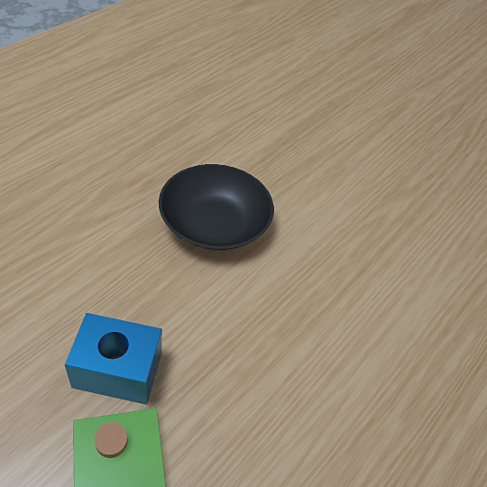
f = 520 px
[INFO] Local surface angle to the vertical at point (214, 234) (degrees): 90
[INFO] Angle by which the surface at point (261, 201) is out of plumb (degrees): 35
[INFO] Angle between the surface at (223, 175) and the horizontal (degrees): 55
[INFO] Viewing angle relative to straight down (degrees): 40
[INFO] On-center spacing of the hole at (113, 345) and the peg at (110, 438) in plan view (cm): 6
